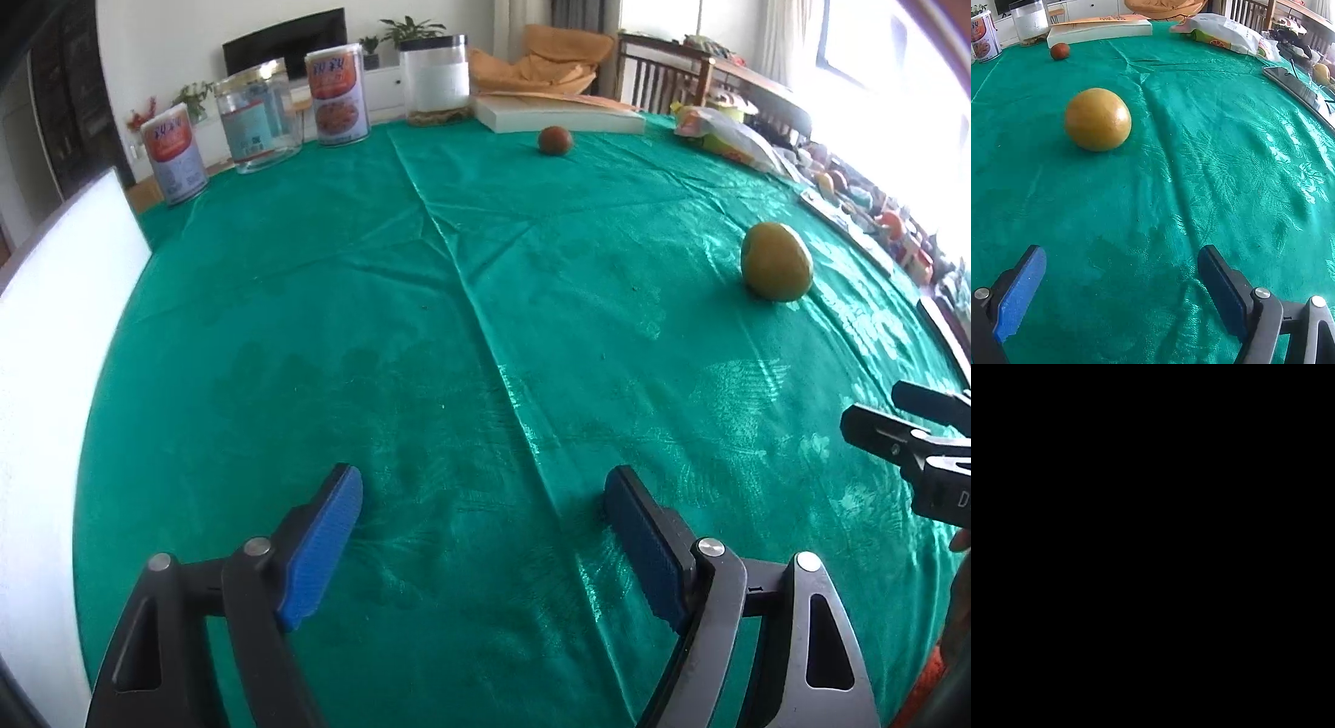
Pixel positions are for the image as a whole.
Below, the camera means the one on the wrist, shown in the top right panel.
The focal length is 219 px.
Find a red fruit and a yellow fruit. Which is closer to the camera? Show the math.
Red fruit: at (1059, 51), depth ≈ 28.4 cm
Yellow fruit: at (1098, 119), depth ≈ 14.7 cm
Compare the depths: 14.7 < 28.4
Closer: yellow fruit
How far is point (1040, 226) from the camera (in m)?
0.139
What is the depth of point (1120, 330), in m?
0.100
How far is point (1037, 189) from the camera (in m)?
0.157
